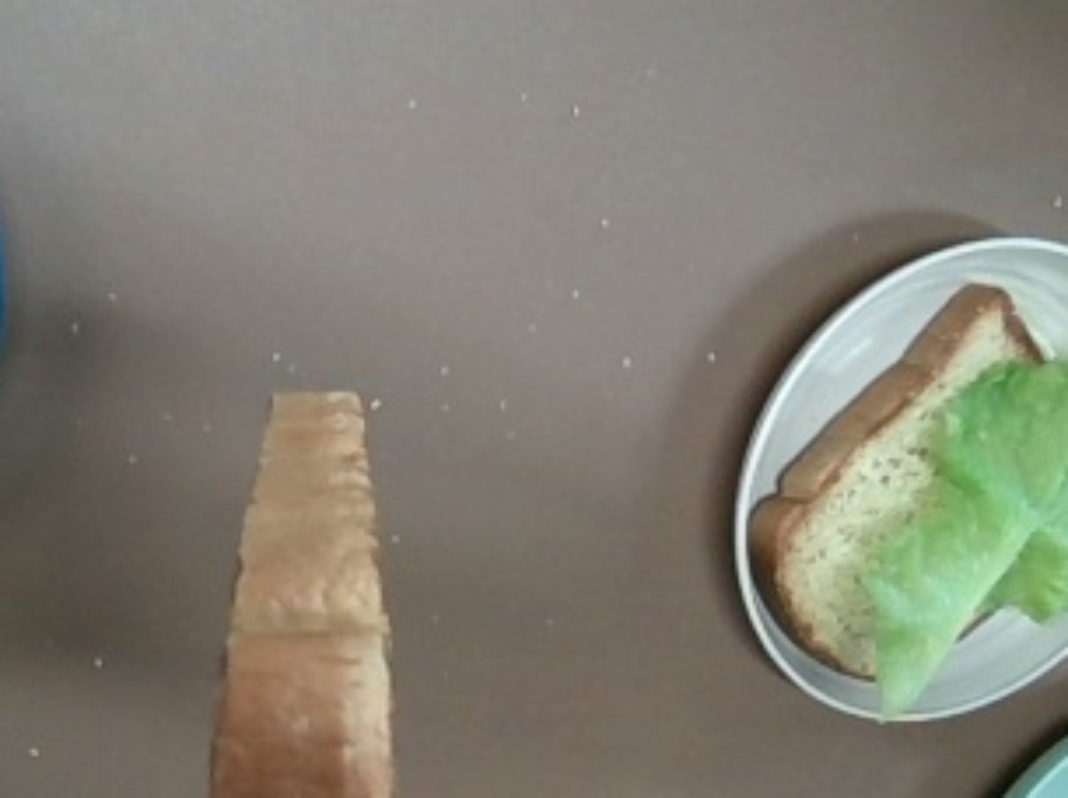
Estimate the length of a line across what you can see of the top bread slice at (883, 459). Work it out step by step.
True size: about 14.8 cm
Edge pixels: (791, 633), (977, 284)
Apparent size = sqrt((977 - 791)^2 + (633 - 284)^2) = 395 px
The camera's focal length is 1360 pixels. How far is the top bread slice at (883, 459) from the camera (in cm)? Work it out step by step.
Distance from the camera = focal length * true size / apparent size = 1360 * 14.8 / 395 = 51.0 cm
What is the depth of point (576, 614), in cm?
52.3
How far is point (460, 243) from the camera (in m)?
0.460
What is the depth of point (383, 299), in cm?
46.0
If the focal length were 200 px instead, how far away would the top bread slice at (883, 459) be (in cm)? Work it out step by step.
Distance from the camera = focal length * true size / apparent size = 200 * 14.8 / 395 = 7.5 cm
